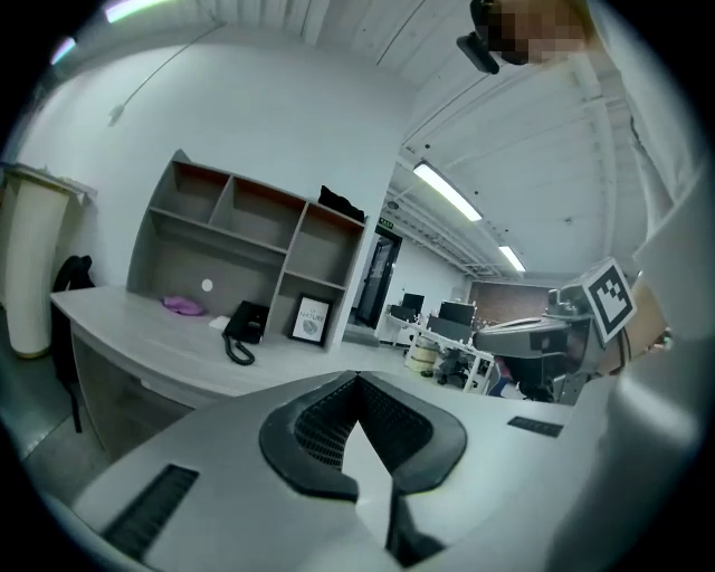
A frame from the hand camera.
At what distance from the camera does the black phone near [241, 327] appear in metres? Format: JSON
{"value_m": 0.48}
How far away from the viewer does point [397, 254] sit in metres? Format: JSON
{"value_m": 3.85}
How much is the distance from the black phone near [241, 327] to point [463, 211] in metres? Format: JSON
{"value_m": 2.52}
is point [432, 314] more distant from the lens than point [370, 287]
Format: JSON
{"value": false}
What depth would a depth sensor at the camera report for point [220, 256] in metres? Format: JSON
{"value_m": 0.58}
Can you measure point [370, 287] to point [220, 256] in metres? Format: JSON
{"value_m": 3.85}
